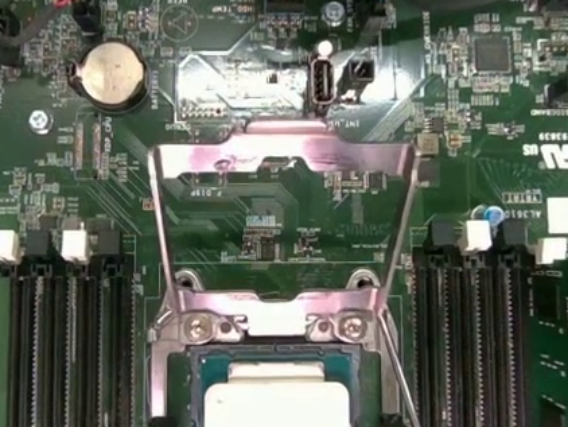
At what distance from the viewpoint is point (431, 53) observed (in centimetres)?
17.7

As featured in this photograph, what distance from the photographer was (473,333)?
16.7 cm

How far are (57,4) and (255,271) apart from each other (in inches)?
3.87

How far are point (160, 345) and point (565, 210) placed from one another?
0.135 metres

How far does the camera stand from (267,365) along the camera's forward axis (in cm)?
15.9

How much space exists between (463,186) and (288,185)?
56 millimetres

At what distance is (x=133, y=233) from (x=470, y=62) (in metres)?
0.122

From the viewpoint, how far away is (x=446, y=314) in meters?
0.167

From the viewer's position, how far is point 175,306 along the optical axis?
0.161 m

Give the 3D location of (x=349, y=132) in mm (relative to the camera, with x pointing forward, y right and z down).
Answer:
(173, 21, -26)

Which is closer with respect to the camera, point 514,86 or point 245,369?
point 245,369

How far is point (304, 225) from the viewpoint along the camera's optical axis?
0.169 meters

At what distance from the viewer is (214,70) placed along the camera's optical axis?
17.2 centimetres

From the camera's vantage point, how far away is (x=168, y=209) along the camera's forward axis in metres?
0.167

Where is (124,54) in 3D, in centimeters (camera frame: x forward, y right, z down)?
(16.4, -5.0, -5.0)

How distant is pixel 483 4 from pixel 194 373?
0.478 feet

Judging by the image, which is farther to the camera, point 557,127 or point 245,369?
point 557,127

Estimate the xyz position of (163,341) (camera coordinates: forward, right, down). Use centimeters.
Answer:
(16.0, -3.7, 3.9)

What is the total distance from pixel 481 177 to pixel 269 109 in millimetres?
71

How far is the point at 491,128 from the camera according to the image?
17.7cm
